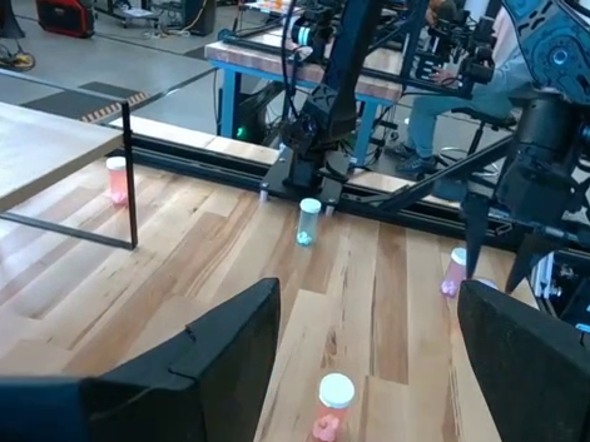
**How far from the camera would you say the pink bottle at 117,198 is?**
21.8 inches.

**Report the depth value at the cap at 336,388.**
12.0 inches.

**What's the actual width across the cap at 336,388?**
1.0 inches.

